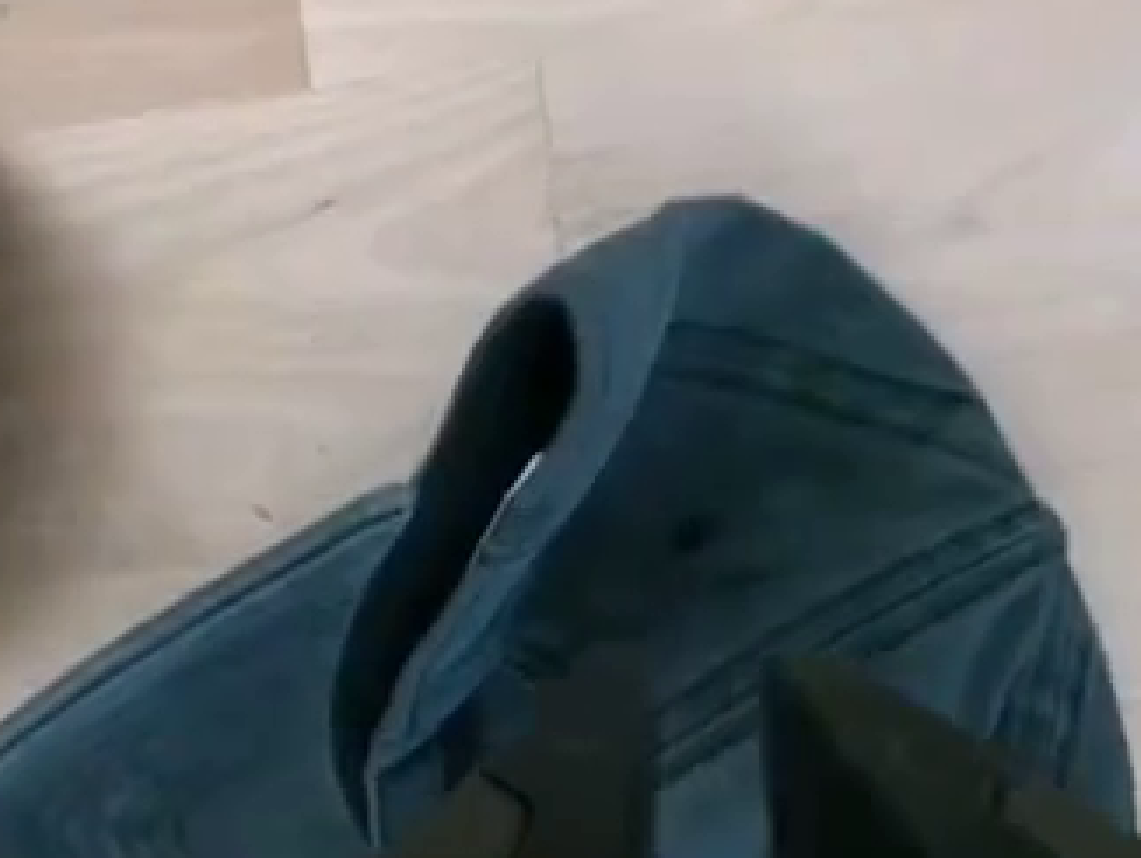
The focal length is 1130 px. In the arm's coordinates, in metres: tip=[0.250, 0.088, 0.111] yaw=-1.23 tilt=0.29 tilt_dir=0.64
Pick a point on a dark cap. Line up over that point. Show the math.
Dark cap: at (694, 541)
Spot straight below the gripper: (704, 525)
Error right in the image ~ -0.002 m
Error up in the image ~ -0.002 m
Image right, in the arm's axes = (cos(yaw), sin(yaw)) = (cos(-1.23), sin(-1.23)) = (0.334, -0.942)
Image up, in the arm's axes = (-sin(yaw), cos(yaw)) = (0.942, 0.334)
Move = error right * image right + error up * image up = -0.002 * (0.334, -0.942) + (-0.002) * (0.942, 0.334) = (-0.003, 0.001) m
New position = tip + move = (0.250, 0.088) + (-0.003, 0.001) = (0.247, 0.089) m
Distance to move = sqrt((-0.003)**2 + 0.001**2) = 0.003 m
Lined up to begin with (within 0.02 m)? 0.003 < 0.02, so yes
